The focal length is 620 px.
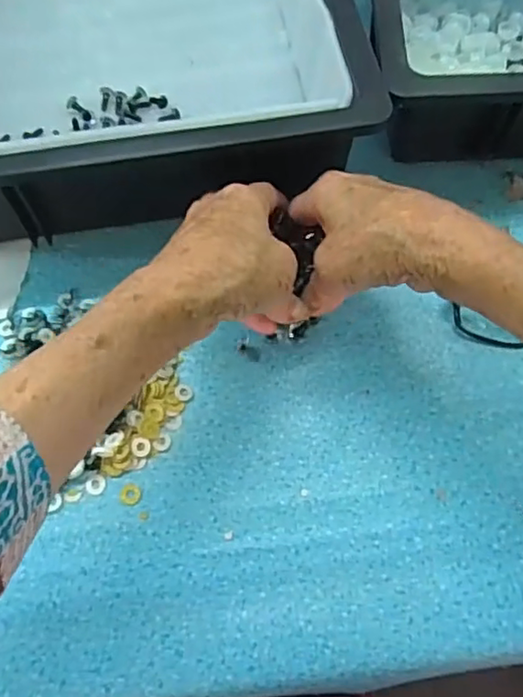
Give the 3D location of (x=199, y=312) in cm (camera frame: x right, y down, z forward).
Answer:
(-2.8, -1.6, 27.3)

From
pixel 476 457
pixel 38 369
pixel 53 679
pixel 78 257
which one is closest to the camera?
pixel 38 369

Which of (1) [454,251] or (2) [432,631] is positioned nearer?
(1) [454,251]

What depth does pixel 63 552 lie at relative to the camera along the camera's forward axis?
1.134ft

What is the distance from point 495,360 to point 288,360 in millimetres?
130

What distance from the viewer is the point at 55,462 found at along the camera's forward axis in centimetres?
23.8

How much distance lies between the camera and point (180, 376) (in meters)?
0.39

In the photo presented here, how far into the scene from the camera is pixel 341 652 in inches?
12.85

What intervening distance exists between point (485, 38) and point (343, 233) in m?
0.28

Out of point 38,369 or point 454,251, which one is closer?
point 38,369

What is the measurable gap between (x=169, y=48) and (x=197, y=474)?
1.140ft

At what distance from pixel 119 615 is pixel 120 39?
43.3 cm

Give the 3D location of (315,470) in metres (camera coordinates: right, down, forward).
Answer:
(0.031, 0.071, 0.368)

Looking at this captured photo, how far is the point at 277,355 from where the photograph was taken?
15.59 inches

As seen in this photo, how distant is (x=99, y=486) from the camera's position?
36.2 cm

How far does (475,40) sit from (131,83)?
0.27 metres

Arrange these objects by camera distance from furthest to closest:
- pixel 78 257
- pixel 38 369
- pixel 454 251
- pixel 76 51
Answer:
1. pixel 76 51
2. pixel 78 257
3. pixel 454 251
4. pixel 38 369

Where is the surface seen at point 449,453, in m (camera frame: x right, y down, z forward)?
(0.110, 0.061, 0.370)

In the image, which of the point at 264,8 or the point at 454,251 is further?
the point at 264,8

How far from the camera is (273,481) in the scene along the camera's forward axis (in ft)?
1.20

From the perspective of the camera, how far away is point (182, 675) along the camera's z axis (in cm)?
32.1

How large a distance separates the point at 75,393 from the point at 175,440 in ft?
0.46

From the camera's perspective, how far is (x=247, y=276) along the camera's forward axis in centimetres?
28.8
